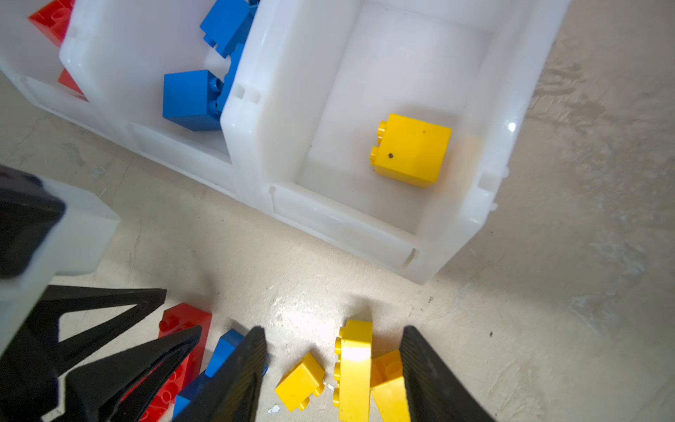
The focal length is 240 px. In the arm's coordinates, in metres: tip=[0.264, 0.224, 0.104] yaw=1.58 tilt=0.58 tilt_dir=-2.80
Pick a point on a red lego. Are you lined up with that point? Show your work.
Red lego: at (55, 15)
Spot straight below the gripper: (356, 287)
Gap right in the image ~ -0.209 m
Gap up in the image ~ 0.187 m
Image right, in the arm's axes = (cos(yaw), sin(yaw)) = (cos(1.58), sin(1.58)) = (-0.009, 1.000)
Image up, in the arm's axes = (-sin(yaw), cos(yaw)) = (-1.000, -0.009)
Move = gap right * image right + gap up * image up = -0.209 * (-0.009, 1.000) + 0.187 * (-1.000, -0.009) = (-0.185, -0.211) m
Target = tip + move = (0.264, 0.224) + (-0.185, -0.211) = (0.079, 0.013) m
Distance to move = sqrt((-0.185)**2 + (-0.211)**2) = 0.281 m
Lined up (within 0.02 m)? 0.281 >= 0.02, so no
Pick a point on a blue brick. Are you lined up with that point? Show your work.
Blue brick: at (193, 90)
Spot straight below the gripper: (356, 287)
Gap right in the image ~ -0.115 m
Gap up in the image ~ 0.138 m
Image right, in the arm's axes = (cos(yaw), sin(yaw)) = (cos(1.58), sin(1.58)) = (-0.009, 1.000)
Image up, in the arm's axes = (-sin(yaw), cos(yaw)) = (-1.000, -0.009)
Move = gap right * image right + gap up * image up = -0.115 * (-0.009, 1.000) + 0.138 * (-1.000, -0.009) = (-0.137, -0.116) m
Target = tip + move = (0.264, 0.224) + (-0.137, -0.116) = (0.127, 0.108) m
Distance to move = sqrt((-0.137)**2 + (-0.116)**2) = 0.180 m
Lined up (within 0.02 m)? 0.180 >= 0.02, so no
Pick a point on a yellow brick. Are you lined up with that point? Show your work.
Yellow brick: at (301, 383)
Spot straight below the gripper: (356, 287)
Gap right in the image ~ -0.039 m
Gap up in the image ~ -0.063 m
Image right, in the arm's axes = (cos(yaw), sin(yaw)) = (cos(1.58), sin(1.58)) = (-0.009, 1.000)
Image up, in the arm's axes = (-sin(yaw), cos(yaw)) = (-1.000, -0.009)
Move = gap right * image right + gap up * image up = -0.039 * (-0.009, 1.000) + (-0.063) * (-1.000, -0.009) = (0.063, -0.038) m
Target = tip + move = (0.264, 0.224) + (0.063, -0.038) = (0.327, 0.186) m
Distance to move = sqrt(0.063**2 + (-0.038)**2) = 0.074 m
Lined up (within 0.02 m)? 0.074 >= 0.02, so no
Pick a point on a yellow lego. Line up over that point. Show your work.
Yellow lego: at (406, 159)
Spot straight below the gripper: (356, 287)
Gap right in the image ~ 0.036 m
Gap up in the image ~ 0.083 m
Image right, in the arm's axes = (cos(yaw), sin(yaw)) = (cos(1.58), sin(1.58)) = (-0.009, 1.000)
Image up, in the arm's axes = (-sin(yaw), cos(yaw)) = (-1.000, -0.009)
Move = gap right * image right + gap up * image up = 0.036 * (-0.009, 1.000) + 0.083 * (-1.000, -0.009) = (-0.083, 0.035) m
Target = tip + move = (0.264, 0.224) + (-0.083, 0.035) = (0.181, 0.259) m
Distance to move = sqrt((-0.083)**2 + 0.035**2) = 0.090 m
Lined up to begin with (within 0.02 m)? 0.090 >= 0.02, so no
